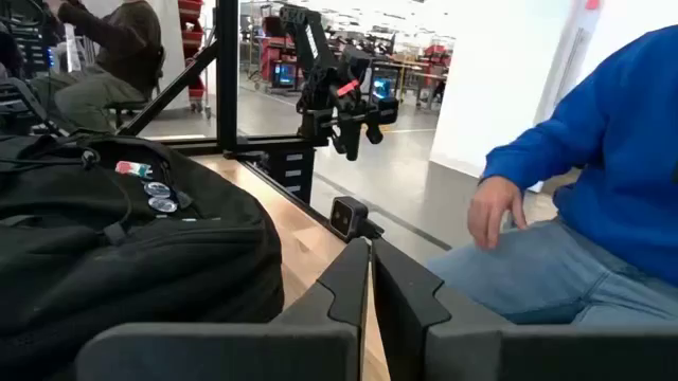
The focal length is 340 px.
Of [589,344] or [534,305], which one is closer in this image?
[589,344]

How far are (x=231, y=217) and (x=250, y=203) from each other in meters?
0.021

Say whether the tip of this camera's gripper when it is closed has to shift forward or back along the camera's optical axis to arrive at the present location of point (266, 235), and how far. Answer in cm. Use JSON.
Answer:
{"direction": "forward", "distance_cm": 15.4}

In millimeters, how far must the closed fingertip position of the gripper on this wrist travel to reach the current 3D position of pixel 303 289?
266

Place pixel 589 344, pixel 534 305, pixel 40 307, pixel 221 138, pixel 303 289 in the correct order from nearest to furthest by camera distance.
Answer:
pixel 589 344
pixel 40 307
pixel 303 289
pixel 534 305
pixel 221 138

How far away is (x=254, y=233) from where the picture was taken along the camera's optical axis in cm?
24.8

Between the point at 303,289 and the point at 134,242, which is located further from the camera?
the point at 303,289

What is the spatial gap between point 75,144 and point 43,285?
0.579 feet

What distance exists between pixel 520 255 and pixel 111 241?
54.9 centimetres

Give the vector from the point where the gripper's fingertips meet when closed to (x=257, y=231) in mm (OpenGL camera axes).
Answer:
(-71, -9, -142)

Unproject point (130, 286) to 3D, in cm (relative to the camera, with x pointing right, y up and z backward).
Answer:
(-11.9, -5.3, -19.2)

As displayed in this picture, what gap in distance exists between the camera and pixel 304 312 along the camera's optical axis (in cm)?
6.0

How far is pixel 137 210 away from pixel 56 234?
0.198ft

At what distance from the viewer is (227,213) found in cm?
28.6

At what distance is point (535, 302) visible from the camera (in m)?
0.521

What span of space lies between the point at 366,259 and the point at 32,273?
191 millimetres

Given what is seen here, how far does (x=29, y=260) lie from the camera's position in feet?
0.586

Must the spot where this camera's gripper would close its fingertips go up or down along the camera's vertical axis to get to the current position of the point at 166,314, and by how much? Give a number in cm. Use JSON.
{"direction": "down", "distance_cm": 5.5}

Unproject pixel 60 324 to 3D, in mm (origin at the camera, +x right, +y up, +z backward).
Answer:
(-145, -68, -175)

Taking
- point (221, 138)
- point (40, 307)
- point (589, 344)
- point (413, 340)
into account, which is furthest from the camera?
point (221, 138)

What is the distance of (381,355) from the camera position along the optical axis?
0.291 meters

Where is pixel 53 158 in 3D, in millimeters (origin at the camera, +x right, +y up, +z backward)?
(-240, 29, -283)

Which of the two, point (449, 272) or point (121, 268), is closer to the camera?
point (121, 268)

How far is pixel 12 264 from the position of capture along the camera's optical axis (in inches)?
6.86

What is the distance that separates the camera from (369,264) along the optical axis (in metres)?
0.088

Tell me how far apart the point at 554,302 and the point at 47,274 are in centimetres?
59.8

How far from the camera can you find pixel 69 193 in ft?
0.812
